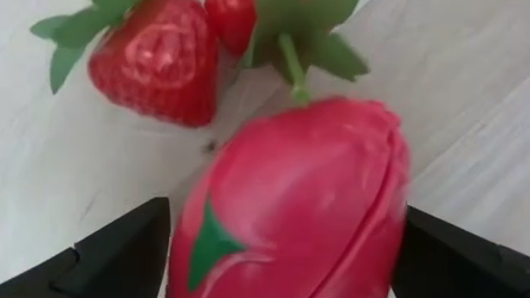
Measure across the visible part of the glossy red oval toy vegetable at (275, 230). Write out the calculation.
Real span ≈ 4.5 cm
Opposite edges: (180, 222), (399, 241)
Span in pixels = √((399 - 180)² + (241 - 222)²) = 220 px
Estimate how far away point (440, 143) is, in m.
0.112
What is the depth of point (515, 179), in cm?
11.4
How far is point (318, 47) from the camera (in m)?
0.087
